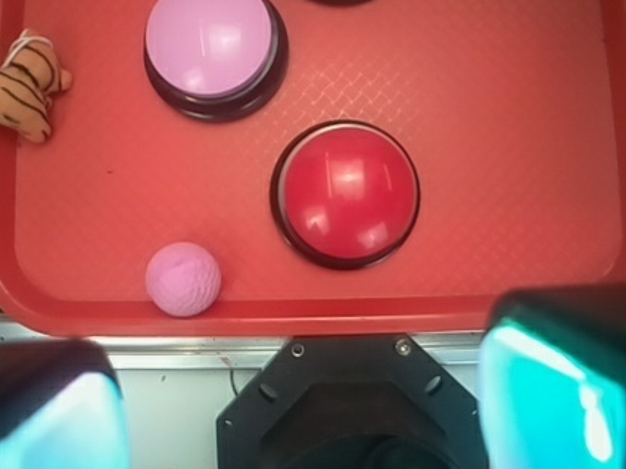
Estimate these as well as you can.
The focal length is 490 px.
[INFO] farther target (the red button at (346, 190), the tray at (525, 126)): The tray
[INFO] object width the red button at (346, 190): 80 mm
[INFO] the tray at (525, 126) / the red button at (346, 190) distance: 128 mm
